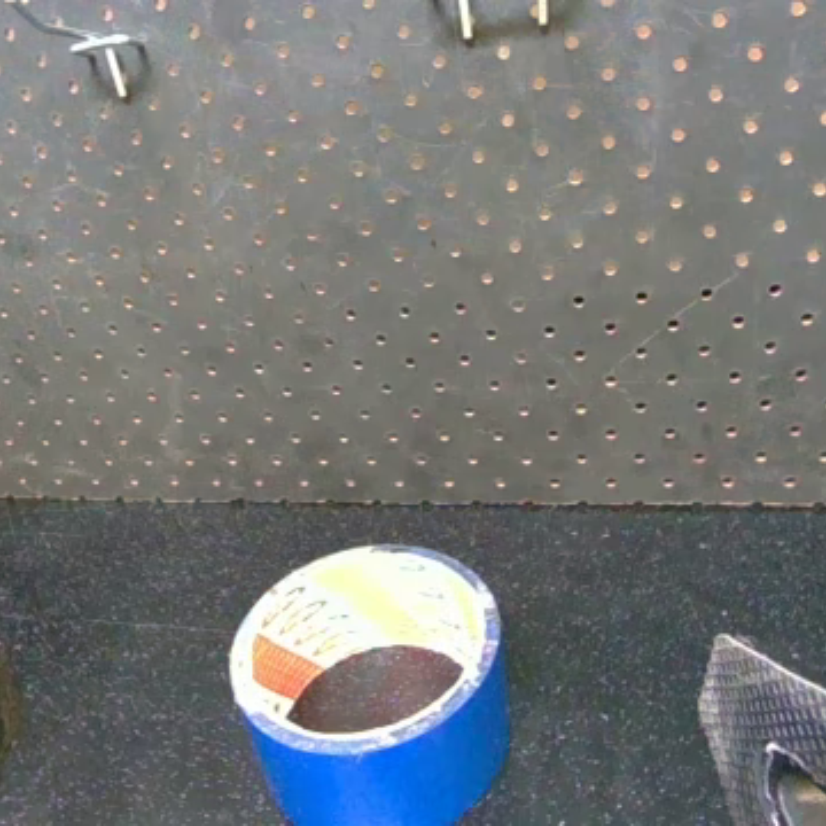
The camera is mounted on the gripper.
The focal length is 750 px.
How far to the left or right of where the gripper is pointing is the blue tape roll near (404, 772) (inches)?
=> right by 0.5in
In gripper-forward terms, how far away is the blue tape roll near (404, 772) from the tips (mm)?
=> roughly 72mm
